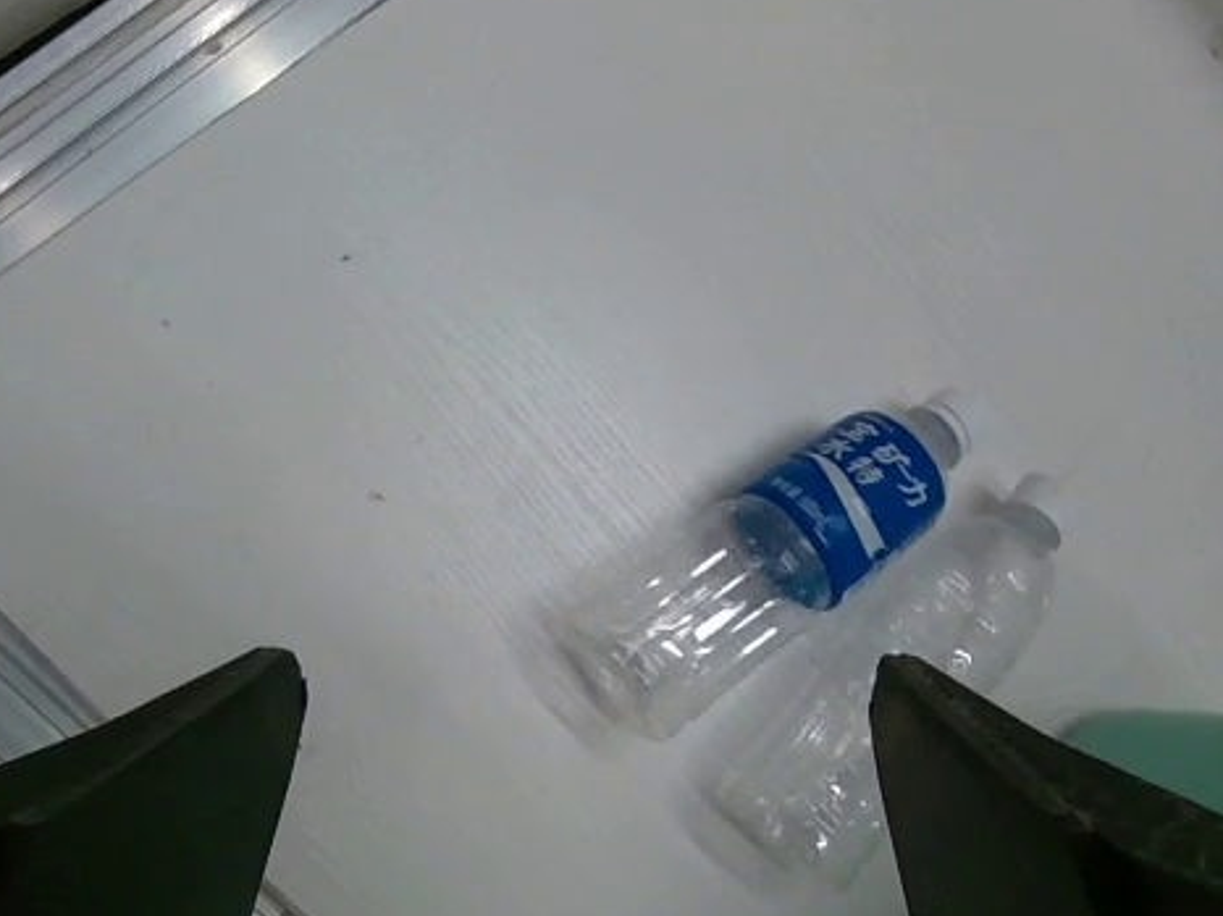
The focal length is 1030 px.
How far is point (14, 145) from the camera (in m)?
0.392
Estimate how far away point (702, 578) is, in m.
0.457
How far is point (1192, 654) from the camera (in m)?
0.530
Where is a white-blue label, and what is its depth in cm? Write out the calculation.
Location: (862, 489)
Edge pixels: (814, 443), (890, 552)
Size in the image = sqrt((890 - 814)^2 + (552 - 443)^2) = 133 px
Actual size ≈ 5.5 cm
Depth = focal length * actual size / size in the image = 1030 * 5.5 / 133 = 42.6 cm
